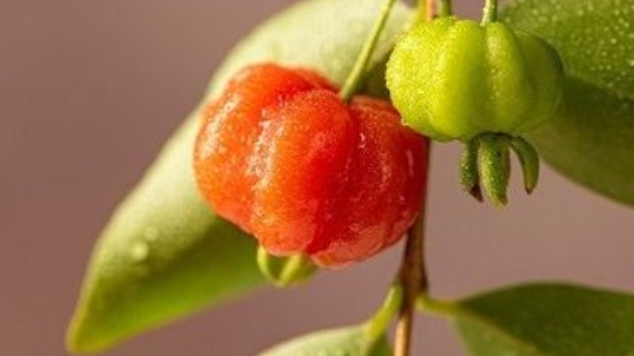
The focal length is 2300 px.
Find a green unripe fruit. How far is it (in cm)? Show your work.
Pixel: (472, 79)
Edges: (387, 74), (561, 84)
Span in pixels = √((561 - 387)² + (84 - 74)²) = 174 px
Actual span ≈ 1.5 cm
Depth = focal length · actual span / span in pixels = 2300 · 1.5 / 174 = 19.8 cm
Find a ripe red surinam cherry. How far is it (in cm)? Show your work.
Pixel: (308, 166)
Edges: (203, 121), (419, 213)
Span in pixels = √((419 - 203)² + (213 - 121)²) = 235 px
Actual span ≈ 2.2 cm
Depth = focal length · actual span / span in pixels = 2300 · 2.2 / 235 = 21.5 cm
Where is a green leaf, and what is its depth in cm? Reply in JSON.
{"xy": [168, 199], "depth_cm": 26.2}
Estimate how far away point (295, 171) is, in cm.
21.2
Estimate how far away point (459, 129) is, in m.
0.194
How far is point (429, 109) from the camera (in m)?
0.195
